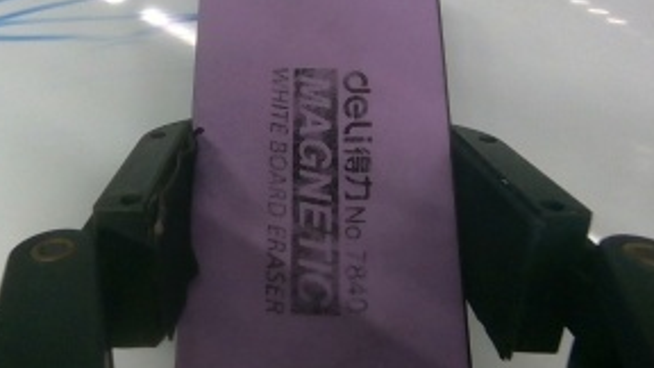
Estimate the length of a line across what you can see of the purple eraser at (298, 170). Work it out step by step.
Real span ~ 4.3 cm
Endpoints: (196, 170), (448, 170)
Span in the image = 448 - 196 = 252 px
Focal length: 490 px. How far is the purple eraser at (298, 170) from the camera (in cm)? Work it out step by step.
Distance = focal length * real span / span in the image = 490 * 4.3 / 252 = 8.4 cm
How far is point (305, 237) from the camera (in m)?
0.08
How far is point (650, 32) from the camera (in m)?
0.14
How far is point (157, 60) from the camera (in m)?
0.13
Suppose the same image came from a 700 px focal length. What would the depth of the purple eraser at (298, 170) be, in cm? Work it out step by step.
Distance = focal length * real span / span in the image = 700 * 4.3 / 252 = 11.9 cm
